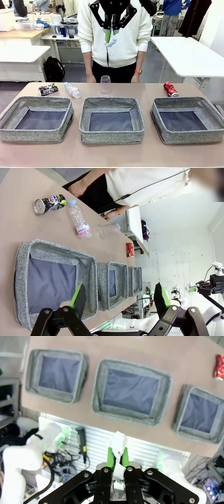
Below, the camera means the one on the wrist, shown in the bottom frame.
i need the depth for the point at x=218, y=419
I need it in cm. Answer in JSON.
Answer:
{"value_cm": 49.8}
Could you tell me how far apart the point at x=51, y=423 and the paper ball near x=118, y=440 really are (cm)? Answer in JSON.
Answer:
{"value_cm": 77.1}
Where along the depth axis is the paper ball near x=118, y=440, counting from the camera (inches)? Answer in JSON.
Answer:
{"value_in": 5.5}
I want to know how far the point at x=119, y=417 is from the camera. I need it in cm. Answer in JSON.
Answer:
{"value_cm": 50.7}
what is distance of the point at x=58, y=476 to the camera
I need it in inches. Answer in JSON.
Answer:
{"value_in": 38.2}
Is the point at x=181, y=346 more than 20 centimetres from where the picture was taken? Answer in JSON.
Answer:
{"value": true}
